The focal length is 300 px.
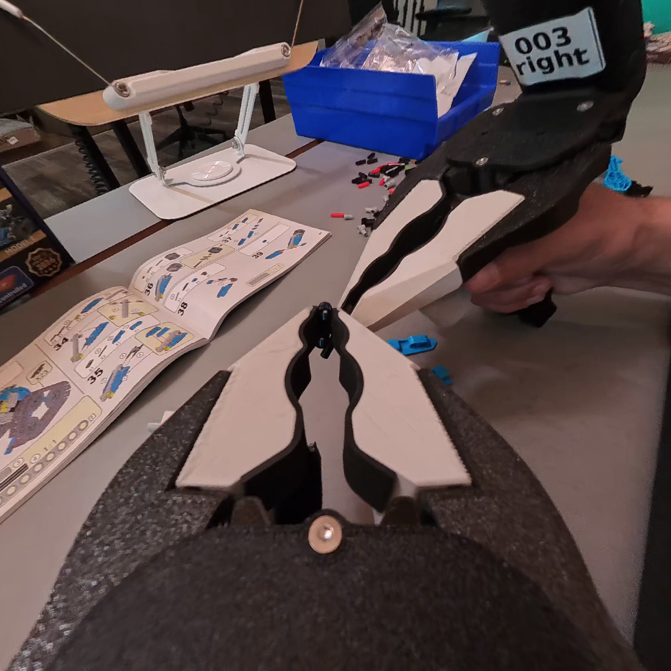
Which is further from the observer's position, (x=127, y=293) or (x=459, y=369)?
(x=127, y=293)

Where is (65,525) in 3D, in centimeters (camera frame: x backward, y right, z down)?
(-17.0, -15.7, 11.0)

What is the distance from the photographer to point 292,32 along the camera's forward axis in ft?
1.197

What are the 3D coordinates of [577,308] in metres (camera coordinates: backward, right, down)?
(-0.253, 0.200, -0.023)

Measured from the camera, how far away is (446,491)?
0.063 meters

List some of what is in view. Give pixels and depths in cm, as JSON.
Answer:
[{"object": "open instruction booklet", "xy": [165, 311], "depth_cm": 27.7}, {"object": "blue plastic bin", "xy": [362, 105], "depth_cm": 45.3}]

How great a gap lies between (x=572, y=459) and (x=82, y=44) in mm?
498

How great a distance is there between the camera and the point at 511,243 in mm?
129

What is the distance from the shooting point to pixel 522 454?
7.15 inches

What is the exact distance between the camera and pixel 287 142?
551 mm

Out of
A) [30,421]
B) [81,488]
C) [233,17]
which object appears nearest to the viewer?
[81,488]

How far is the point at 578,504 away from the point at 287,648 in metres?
0.191

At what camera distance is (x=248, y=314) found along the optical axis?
272mm

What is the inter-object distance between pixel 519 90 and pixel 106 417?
0.917 meters

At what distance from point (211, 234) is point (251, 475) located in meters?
0.354

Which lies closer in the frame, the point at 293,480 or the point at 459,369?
the point at 293,480

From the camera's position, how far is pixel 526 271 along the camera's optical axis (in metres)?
0.156

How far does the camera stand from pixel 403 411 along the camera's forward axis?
0.264 feet
